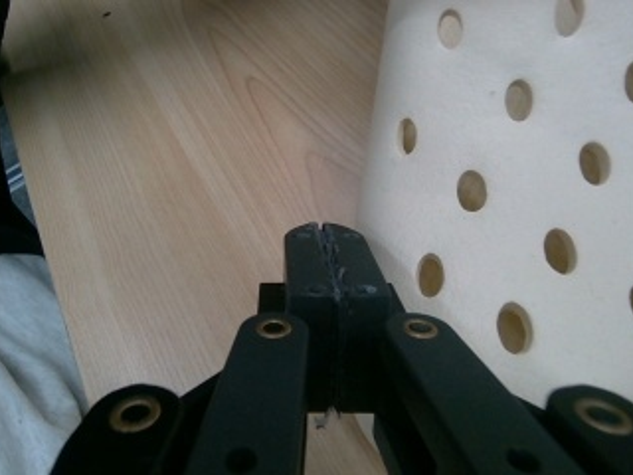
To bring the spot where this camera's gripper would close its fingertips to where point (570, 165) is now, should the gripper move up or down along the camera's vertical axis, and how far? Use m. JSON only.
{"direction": "up", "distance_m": 0.029}

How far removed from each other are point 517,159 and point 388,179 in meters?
0.040

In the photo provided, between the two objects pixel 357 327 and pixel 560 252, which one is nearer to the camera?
pixel 357 327

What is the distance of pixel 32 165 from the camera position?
216mm

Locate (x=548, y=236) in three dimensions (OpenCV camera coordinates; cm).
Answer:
(6.9, 0.0, 13.3)

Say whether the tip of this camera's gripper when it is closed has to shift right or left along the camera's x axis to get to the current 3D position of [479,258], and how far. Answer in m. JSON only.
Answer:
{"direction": "right", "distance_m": 0.046}

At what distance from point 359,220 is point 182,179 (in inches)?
3.72

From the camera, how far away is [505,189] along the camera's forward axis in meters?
0.134

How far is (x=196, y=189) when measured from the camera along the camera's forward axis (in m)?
0.191

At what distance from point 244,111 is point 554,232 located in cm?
14.1

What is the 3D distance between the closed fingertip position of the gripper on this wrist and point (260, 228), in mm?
69

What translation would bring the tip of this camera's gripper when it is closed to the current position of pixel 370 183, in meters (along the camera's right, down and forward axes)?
(0.017, -0.024, 0.028)

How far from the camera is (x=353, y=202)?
6.88 inches

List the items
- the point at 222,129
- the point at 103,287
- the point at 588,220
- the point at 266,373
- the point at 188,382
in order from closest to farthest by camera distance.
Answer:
the point at 266,373 → the point at 588,220 → the point at 188,382 → the point at 103,287 → the point at 222,129

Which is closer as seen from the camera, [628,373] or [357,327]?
[357,327]

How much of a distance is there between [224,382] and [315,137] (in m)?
0.149

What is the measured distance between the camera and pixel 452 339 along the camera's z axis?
0.235ft

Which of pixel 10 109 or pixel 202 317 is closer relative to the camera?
pixel 202 317

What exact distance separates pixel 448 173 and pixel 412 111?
0.075 ft

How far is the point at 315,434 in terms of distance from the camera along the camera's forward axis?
0.138m

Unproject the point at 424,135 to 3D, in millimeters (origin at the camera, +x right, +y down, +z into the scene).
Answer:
(33, -32, 136)

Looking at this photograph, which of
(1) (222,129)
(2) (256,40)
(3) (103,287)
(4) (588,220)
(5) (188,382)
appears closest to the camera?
(4) (588,220)

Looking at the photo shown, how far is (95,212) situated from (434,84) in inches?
6.15

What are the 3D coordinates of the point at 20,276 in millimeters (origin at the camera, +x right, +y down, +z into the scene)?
(-144, 19, 199)

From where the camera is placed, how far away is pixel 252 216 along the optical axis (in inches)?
7.08

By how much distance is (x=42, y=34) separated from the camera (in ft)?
0.863

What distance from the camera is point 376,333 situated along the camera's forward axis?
7.9cm
